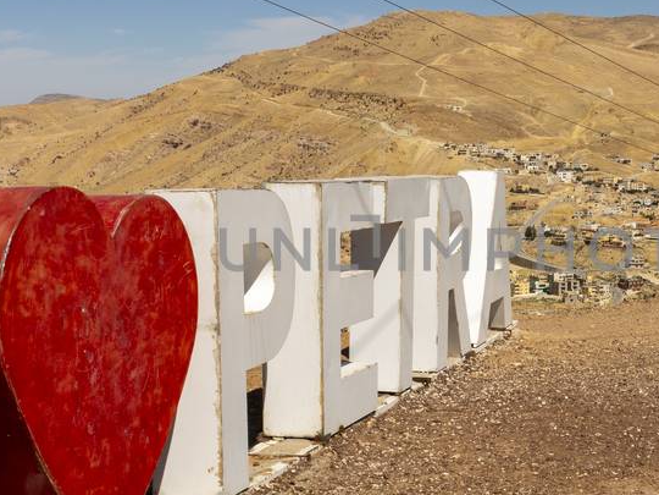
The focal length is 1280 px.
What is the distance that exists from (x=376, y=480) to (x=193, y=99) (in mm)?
54069

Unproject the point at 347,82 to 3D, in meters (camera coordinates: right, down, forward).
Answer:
(0.98, -8.52, 66.41)

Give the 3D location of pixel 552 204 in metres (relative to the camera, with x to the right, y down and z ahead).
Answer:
(5.98, -1.15, 33.85)

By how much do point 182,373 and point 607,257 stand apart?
19827 millimetres

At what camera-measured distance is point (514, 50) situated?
74.7m

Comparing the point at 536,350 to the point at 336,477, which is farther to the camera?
the point at 536,350

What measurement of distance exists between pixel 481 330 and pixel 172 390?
7.30 metres

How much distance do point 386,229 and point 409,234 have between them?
279 millimetres

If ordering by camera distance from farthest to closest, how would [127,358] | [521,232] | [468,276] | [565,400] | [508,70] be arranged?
[508,70]
[521,232]
[468,276]
[565,400]
[127,358]

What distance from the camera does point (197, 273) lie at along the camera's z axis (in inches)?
363

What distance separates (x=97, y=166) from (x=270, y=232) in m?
46.4

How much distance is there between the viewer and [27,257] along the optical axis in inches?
282

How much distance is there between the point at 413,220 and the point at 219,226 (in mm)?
4221

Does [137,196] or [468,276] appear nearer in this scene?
[137,196]

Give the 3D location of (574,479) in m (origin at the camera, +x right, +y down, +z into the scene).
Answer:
(1.88, 1.79, 9.67)

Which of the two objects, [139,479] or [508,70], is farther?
[508,70]

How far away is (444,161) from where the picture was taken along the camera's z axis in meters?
40.1

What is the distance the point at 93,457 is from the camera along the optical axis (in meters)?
7.69

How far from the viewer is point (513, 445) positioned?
10769 mm

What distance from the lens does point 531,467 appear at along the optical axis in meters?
10.1

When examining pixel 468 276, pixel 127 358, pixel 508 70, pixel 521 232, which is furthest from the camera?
pixel 508 70

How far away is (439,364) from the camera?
1378 cm

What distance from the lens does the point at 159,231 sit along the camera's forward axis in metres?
8.66
